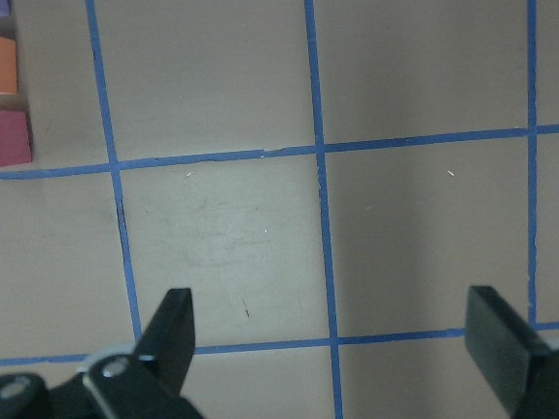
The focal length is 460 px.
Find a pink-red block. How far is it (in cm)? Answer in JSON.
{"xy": [2, 129], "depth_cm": 48.6}
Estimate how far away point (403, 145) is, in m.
0.520
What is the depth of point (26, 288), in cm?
55.7
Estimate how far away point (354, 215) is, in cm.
53.4
